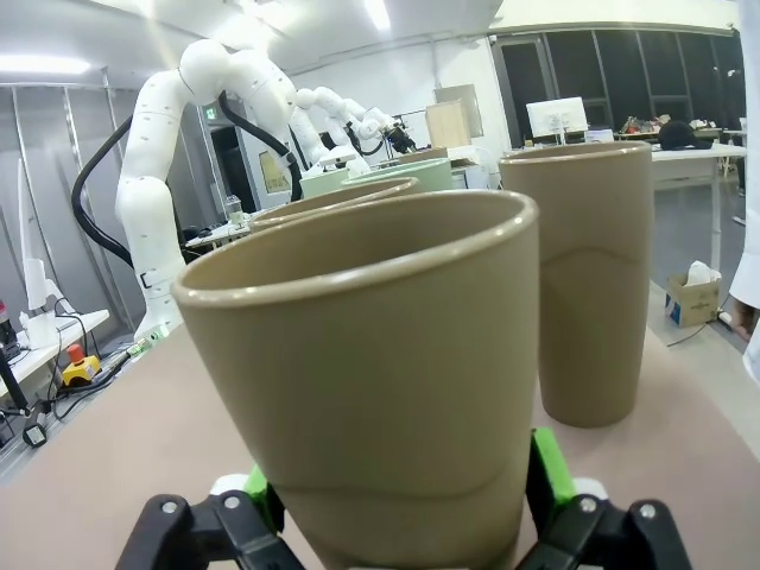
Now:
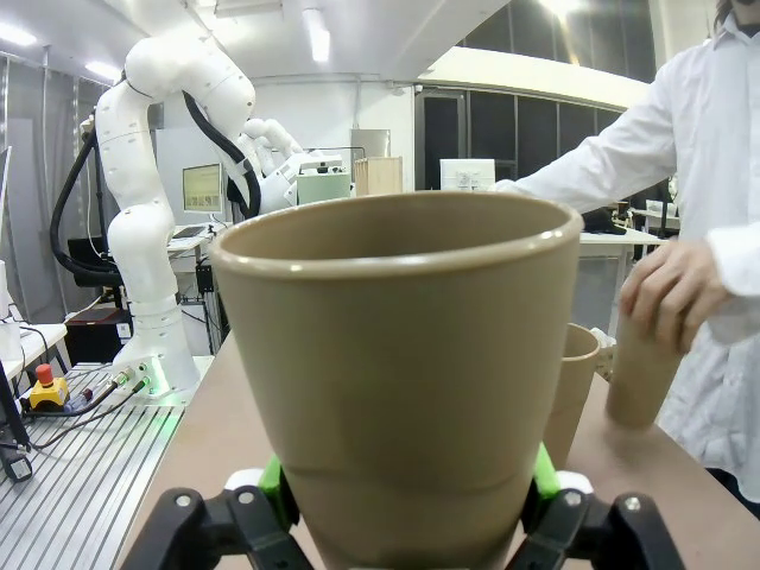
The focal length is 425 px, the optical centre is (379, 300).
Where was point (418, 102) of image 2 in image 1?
[496, 52]
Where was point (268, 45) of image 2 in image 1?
[326, 21]
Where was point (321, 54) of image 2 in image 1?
[382, 21]
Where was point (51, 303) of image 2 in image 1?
hidden
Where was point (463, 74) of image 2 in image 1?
[532, 16]
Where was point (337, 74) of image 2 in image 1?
[409, 37]
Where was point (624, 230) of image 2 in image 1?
[709, 144]
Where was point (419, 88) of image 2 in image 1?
[494, 38]
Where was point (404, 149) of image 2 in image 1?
[491, 100]
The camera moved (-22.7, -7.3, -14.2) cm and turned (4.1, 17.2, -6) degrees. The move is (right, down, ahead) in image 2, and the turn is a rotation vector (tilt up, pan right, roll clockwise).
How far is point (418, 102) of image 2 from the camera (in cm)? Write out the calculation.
In image 1: (496, 52)
Lens distortion: too large to triangulate
Depth by eye ≈ 568.0 cm
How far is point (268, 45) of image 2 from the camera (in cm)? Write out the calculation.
In image 1: (326, 21)
Lens distortion: too large to triangulate
Depth by eye ≈ 397.2 cm
